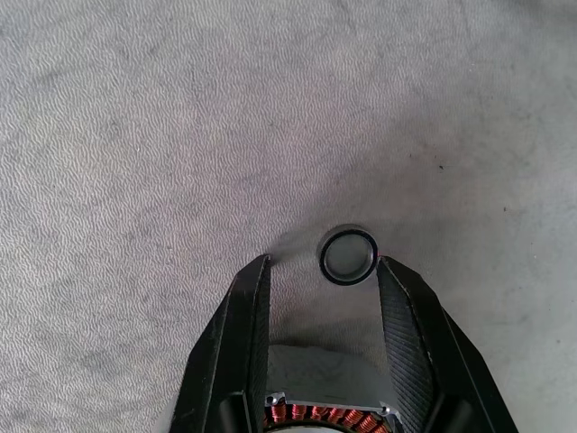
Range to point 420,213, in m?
Its depth is about 0.113 m.

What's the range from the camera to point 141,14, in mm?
87 mm, roughly.

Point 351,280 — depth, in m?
The camera is 0.114 m from point 351,280.

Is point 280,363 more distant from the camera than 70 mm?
yep

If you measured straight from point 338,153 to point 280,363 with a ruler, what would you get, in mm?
61 mm

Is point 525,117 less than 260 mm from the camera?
yep

